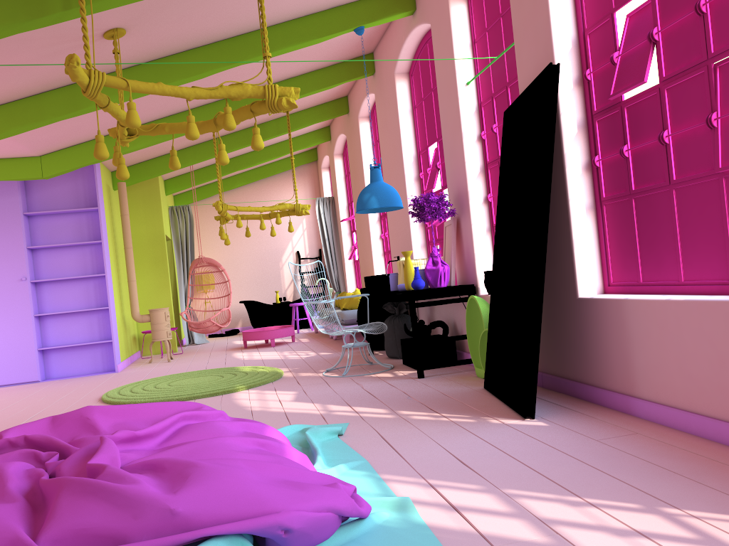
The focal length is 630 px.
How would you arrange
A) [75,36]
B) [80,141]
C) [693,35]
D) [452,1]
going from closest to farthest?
[693,35]
[75,36]
[452,1]
[80,141]

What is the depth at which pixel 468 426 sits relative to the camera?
3.91m

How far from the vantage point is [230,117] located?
4.63 metres

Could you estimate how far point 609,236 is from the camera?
4239mm

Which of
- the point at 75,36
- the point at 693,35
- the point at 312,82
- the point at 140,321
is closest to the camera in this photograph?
the point at 693,35

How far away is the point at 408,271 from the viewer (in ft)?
20.2

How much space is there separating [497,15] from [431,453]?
13.0ft

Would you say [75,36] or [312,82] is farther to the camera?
[312,82]

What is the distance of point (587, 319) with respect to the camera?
4.19 metres

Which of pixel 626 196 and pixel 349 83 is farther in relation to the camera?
pixel 349 83

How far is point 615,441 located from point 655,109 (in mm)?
1908

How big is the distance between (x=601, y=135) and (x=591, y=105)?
0.74 ft

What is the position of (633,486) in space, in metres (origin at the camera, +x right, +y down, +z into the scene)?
(1.13, 0.87, 2.65)

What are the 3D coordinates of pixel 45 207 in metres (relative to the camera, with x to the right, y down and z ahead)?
(-4.52, -1.04, 8.95)

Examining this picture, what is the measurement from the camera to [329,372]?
6.85 meters

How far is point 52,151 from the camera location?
8.01 m

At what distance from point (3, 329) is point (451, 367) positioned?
20.4 ft

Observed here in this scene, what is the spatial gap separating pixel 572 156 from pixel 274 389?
3482 millimetres

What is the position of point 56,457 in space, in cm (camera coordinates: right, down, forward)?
(-124, 71, 253)

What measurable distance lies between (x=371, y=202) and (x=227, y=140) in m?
4.72

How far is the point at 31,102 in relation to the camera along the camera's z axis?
6.10 meters

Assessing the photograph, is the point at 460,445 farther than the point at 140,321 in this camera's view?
No

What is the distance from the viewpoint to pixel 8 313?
8.59 metres
